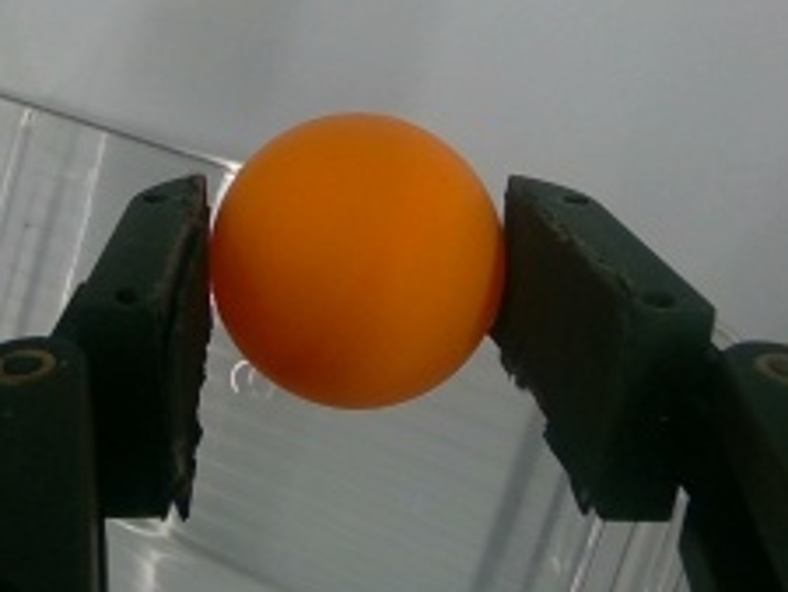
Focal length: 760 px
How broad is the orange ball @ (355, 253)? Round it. 4 cm
